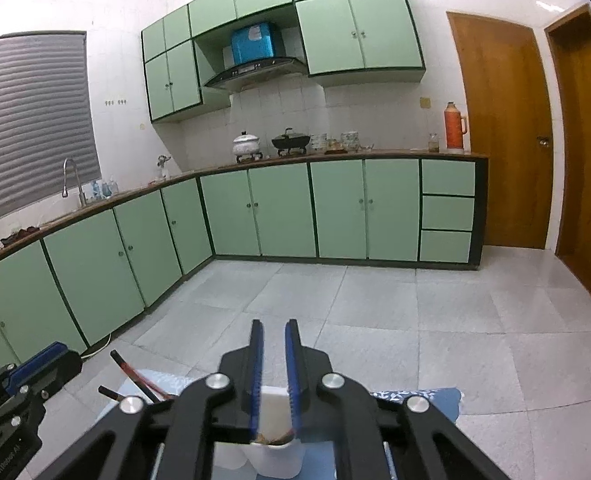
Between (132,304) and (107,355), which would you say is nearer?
(107,355)

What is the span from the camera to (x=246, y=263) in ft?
7.260

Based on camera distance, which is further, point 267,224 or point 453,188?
point 267,224

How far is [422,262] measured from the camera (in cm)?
177.5

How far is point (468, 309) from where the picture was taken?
129.2 cm

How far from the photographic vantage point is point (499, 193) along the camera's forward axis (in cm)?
185.5

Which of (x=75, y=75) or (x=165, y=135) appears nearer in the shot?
(x=75, y=75)

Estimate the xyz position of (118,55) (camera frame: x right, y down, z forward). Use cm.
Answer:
(-153.2, -173.1, 168.1)

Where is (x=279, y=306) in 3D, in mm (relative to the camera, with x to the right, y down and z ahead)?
(-89, 388, 1572)

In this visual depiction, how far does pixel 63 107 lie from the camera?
131.8cm

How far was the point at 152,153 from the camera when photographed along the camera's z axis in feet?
7.383

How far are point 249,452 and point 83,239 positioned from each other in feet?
4.816

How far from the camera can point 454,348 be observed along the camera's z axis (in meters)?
1.051

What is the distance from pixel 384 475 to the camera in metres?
0.039

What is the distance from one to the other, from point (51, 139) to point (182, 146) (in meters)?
1.459

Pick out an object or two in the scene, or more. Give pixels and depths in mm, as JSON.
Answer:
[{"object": "holder", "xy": [278, 457], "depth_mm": 224}]

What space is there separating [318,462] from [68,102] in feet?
8.066

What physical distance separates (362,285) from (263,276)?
2.368 ft
